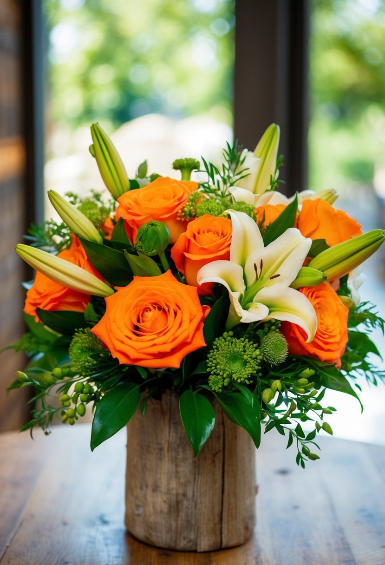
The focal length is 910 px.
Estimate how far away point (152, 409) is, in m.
0.889
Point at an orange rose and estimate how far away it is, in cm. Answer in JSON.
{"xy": [153, 322], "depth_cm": 77.8}
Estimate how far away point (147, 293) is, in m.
0.788
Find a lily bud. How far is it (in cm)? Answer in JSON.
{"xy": [62, 272], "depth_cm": 81.4}
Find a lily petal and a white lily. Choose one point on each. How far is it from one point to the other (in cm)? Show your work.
Lily petal: at (279, 259), depth ≈ 79.9 cm
White lily: at (262, 276), depth ≈ 80.9 cm
Offset across the image ≈ 2.0 cm
Depth offset = 80.9 - 79.9 = 1.0 cm
Total distance = √(offset across the image² + depth offset²) = √(2.0² + 1.0²) = 2.2 cm
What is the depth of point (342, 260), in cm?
81.6
